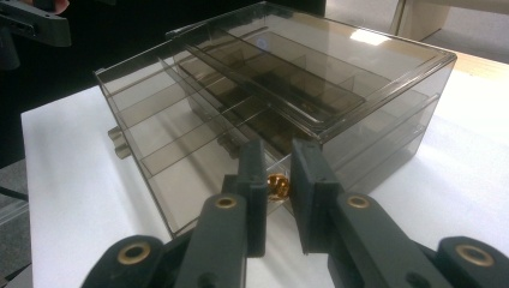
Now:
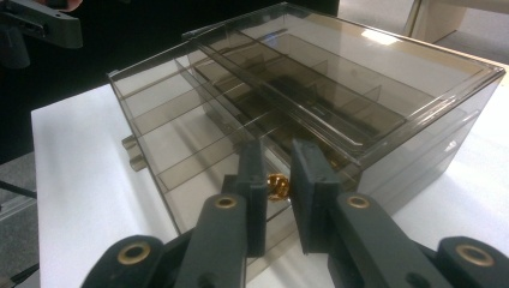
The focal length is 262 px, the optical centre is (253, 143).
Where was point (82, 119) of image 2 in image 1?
[72, 119]
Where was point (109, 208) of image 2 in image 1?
[99, 200]
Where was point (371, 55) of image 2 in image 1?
[344, 48]
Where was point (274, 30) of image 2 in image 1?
[256, 28]
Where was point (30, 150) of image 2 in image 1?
[21, 157]
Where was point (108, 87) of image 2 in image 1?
[97, 87]
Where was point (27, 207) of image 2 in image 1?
[19, 214]
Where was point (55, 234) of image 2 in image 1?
[47, 227]
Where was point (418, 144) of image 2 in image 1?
[378, 123]
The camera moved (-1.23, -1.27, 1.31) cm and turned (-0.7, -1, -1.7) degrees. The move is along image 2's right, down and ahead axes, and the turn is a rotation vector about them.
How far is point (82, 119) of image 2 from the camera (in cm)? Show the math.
In image 1: (72, 119)
Lens distortion: small
With the camera's turn undone = (72, 119) rotated by (0.7, 1, 1.7) degrees = (79, 111)
Shift in y = 111 - 119 = -8 px, too small to triangulate
Depth by eye ≈ 35.9 cm
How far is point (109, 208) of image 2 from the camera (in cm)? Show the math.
In image 1: (99, 200)
Lens distortion: small
With the camera's turn undone = (99, 200) rotated by (0.7, 1, 1.7) degrees = (104, 192)
Shift in y = 192 - 208 = -16 px
Pixels from centre = 192 - 143 = 49 px
Depth = (focal length · move down - pixels from centre · move ahead) / shift = (262 · (-1.27) - 49 · 1.31) / (-16) = (-332.74 - 64.19) / (-16) = -396.93 / (-16) = 24.8 cm
